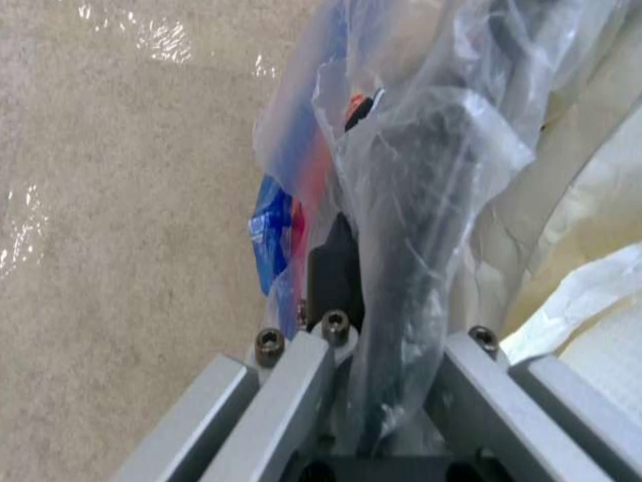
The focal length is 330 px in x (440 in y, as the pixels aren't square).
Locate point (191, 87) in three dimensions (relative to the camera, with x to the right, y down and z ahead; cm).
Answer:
(-15.8, -14.1, 40.2)

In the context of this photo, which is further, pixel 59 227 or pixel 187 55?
pixel 187 55

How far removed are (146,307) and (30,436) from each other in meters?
0.140

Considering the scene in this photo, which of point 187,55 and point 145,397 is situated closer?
point 145,397

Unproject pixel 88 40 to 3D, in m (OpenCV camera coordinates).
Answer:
(-0.277, -0.180, 0.389)

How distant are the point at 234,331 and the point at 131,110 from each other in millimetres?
231

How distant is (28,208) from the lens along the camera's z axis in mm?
355

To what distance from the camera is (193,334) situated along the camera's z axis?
36.9 cm

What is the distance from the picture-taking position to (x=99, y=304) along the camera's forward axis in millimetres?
356

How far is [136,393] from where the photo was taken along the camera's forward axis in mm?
351

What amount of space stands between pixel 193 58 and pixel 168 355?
26.9cm

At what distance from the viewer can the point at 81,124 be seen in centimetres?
37.6

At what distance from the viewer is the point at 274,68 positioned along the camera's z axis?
1.389ft

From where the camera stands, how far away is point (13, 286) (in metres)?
0.344

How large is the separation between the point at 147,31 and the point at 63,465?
374 millimetres

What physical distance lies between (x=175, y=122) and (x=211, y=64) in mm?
71

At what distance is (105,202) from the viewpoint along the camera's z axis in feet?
1.213

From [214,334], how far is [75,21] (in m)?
0.326

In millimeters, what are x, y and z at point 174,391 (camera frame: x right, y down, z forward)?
(-159, 123, 359)

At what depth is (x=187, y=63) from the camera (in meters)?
0.405
